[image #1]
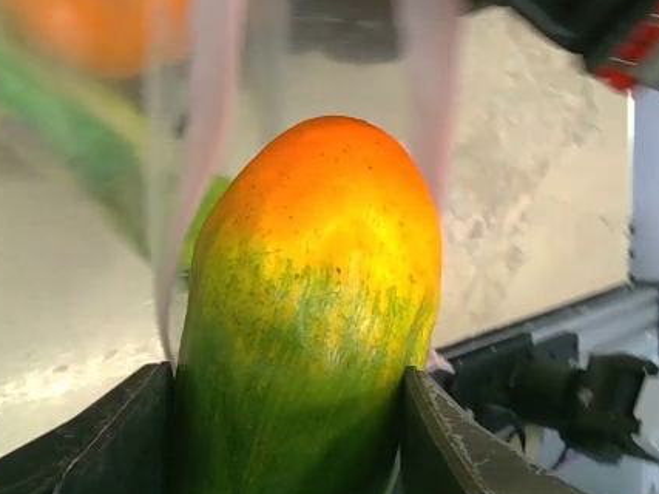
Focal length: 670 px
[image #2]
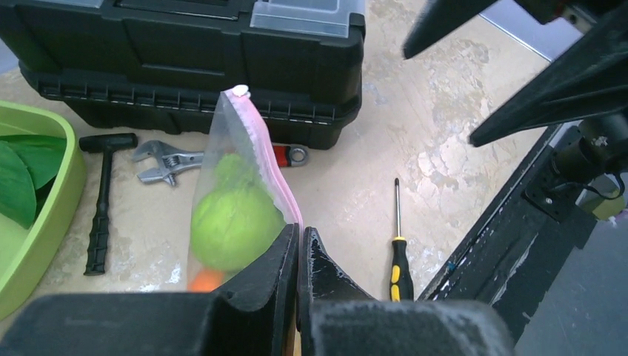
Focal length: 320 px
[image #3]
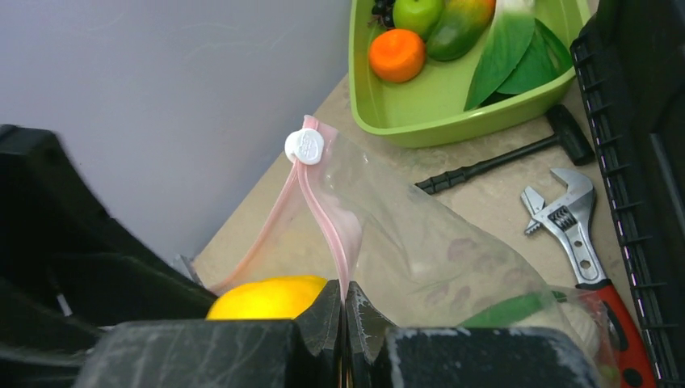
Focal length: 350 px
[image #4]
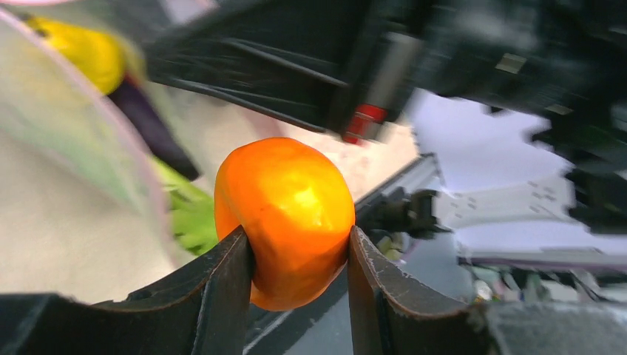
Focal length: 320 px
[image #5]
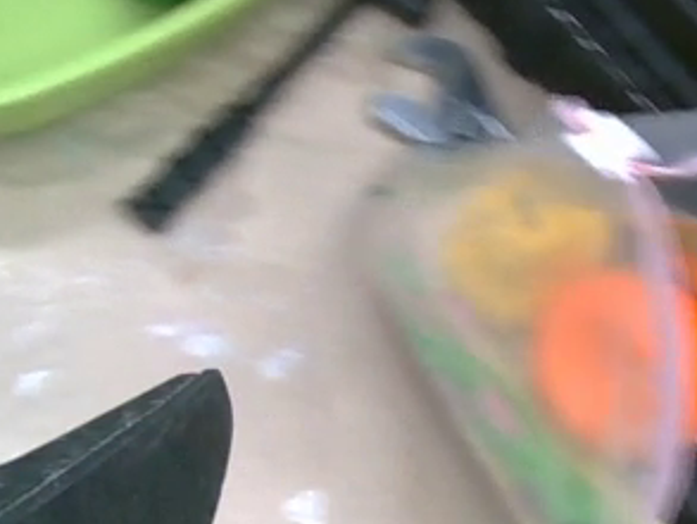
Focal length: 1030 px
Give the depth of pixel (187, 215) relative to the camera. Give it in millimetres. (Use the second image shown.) approx. 447 mm
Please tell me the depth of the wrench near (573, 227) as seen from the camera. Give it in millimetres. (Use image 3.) approx. 350 mm
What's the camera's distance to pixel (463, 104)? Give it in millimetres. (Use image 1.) approx. 577 mm
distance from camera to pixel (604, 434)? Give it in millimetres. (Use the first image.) approx. 528 mm
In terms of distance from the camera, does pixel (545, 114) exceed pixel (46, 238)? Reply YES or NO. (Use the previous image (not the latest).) NO
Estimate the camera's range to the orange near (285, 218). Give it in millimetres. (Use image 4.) approx. 117 mm
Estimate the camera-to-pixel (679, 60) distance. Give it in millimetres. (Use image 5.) approx. 454 mm
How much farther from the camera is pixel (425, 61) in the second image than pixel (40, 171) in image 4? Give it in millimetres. 309 mm
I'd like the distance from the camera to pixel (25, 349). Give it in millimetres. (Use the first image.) approx. 362 mm
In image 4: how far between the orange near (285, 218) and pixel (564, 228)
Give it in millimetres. approx. 831 mm
